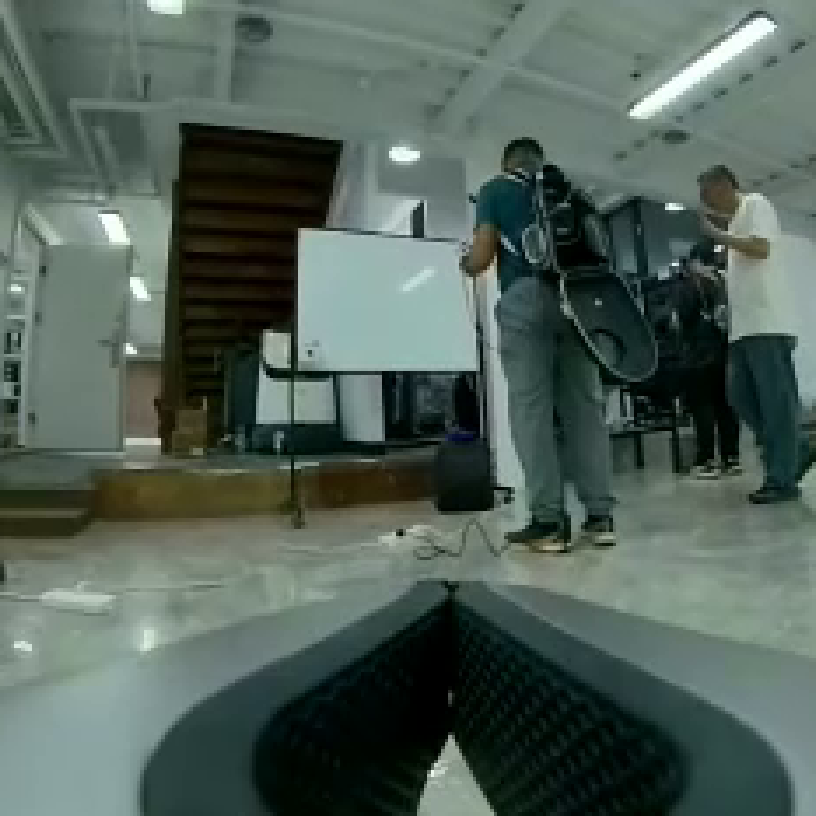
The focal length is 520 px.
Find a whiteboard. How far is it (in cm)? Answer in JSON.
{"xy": [379, 302], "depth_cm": 309.7}
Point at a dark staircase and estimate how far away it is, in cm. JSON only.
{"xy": [246, 190], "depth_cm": 404.2}
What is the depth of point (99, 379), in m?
4.22
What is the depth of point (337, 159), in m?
4.13
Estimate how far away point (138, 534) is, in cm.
223.1
